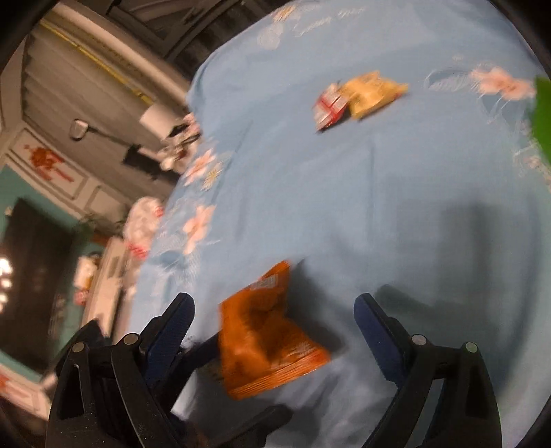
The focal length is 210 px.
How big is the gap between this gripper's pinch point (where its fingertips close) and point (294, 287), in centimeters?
4.3

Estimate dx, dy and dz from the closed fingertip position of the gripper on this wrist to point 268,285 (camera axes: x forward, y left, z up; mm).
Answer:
(23, 5, 0)

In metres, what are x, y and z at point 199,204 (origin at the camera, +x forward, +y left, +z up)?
(0.355, 0.130, 0.054)

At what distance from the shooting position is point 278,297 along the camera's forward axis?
0.490 feet

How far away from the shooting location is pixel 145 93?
86.2 cm

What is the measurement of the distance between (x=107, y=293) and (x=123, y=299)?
17.1cm

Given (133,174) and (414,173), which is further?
(133,174)

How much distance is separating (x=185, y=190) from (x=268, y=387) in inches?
16.53

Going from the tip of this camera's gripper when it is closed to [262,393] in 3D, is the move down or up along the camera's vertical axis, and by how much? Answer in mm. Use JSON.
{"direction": "down", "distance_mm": 89}

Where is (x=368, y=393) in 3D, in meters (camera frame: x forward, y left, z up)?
(0.093, -0.058, -0.096)

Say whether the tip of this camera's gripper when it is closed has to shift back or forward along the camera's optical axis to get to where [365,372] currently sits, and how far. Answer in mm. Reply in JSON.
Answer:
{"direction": "back", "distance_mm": 26}

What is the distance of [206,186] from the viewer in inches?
14.65

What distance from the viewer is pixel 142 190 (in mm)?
1839

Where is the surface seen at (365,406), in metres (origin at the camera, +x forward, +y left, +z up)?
(0.089, -0.056, -0.105)

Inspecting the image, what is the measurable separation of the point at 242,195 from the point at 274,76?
1.083 ft

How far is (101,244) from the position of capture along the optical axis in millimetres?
1614

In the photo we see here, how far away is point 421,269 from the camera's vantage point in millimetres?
112

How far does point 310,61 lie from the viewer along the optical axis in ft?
1.089

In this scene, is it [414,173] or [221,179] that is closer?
[414,173]

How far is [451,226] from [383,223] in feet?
0.179

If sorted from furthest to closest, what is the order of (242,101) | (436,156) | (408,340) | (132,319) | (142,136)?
(142,136)
(242,101)
(132,319)
(436,156)
(408,340)

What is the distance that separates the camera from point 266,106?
406mm

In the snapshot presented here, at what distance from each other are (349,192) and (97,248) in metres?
2.289

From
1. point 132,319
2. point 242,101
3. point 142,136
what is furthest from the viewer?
point 142,136

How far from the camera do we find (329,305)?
0.469ft

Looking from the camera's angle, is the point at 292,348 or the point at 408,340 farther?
the point at 292,348

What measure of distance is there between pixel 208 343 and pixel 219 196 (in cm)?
22.5
